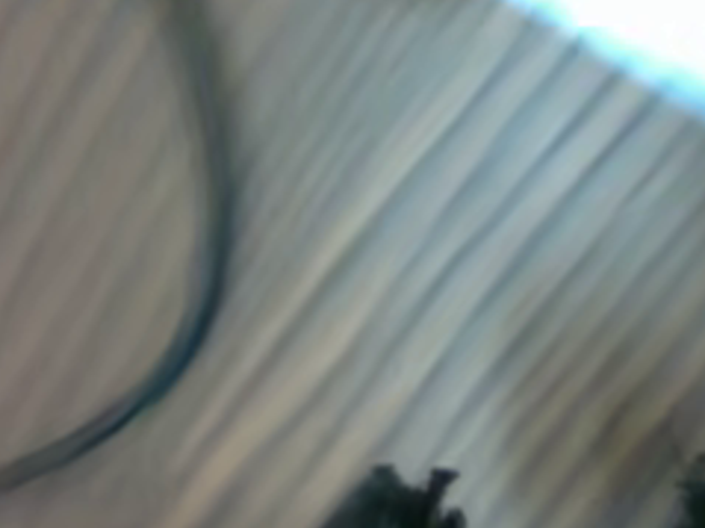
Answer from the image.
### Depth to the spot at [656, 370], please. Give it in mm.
174 mm

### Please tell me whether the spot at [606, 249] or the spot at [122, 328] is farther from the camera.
the spot at [122, 328]

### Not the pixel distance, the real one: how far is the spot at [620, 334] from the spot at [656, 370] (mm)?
9 mm

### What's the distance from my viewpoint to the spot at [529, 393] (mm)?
184 mm

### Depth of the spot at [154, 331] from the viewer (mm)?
211 mm

